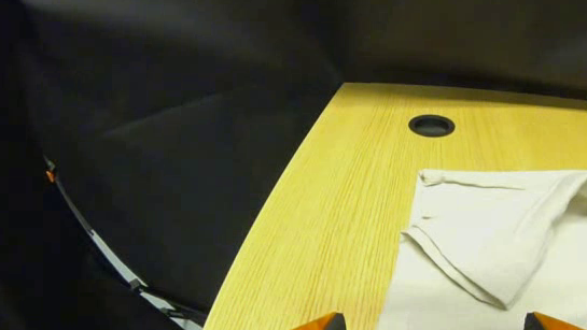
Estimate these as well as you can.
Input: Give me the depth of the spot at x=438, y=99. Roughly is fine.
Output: Around 0.44 m.
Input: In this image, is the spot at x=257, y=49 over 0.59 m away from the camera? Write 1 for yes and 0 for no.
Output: 0
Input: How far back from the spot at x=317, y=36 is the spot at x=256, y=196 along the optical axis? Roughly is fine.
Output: Around 0.13 m.
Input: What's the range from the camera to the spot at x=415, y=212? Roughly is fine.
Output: Around 0.26 m.
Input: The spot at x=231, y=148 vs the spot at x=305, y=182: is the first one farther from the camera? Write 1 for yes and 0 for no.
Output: 1
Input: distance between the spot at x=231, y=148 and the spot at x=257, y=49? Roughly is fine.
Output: Around 0.18 m.
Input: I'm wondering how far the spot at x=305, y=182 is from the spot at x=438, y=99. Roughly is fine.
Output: Around 0.26 m.
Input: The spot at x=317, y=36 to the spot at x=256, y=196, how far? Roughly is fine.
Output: Around 0.29 m.
